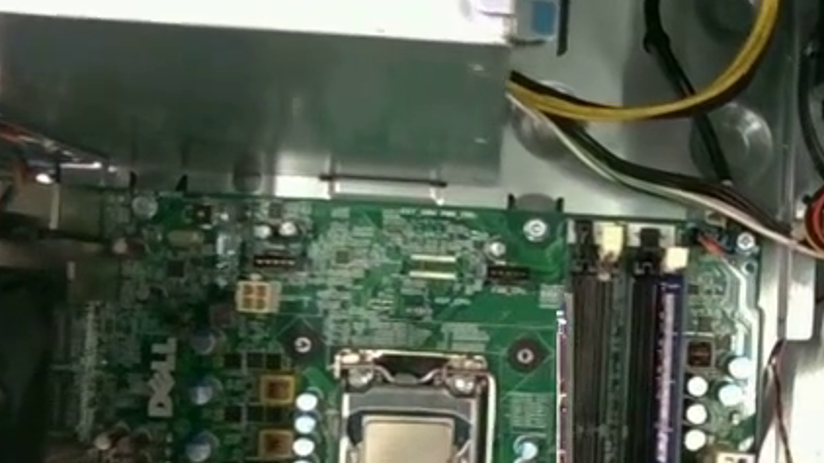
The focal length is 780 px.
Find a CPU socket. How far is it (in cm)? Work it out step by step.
Location: (418, 411)
Endpoints: (340, 452), (485, 452)
Size in pixels = 485 - 340 = 145 px
True size ≈ 4.8 cm
Depth = focal length · true size / size in pixels = 780 · 4.8 / 145 = 25.8 cm
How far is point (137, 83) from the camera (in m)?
0.161
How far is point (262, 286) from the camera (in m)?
0.252
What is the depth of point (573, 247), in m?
0.264
